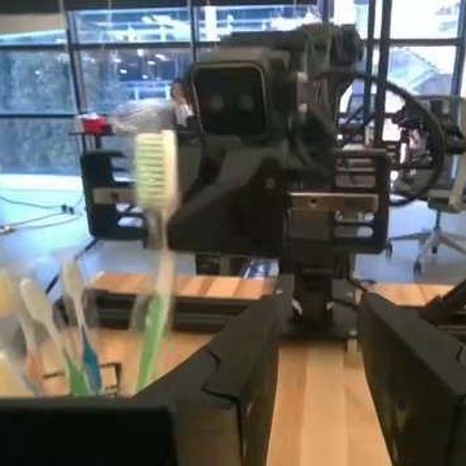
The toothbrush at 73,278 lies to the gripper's left.
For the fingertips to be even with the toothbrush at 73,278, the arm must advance 20 centimetres.
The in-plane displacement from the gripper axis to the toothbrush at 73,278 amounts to 18 centimetres left and 9 centimetres down.
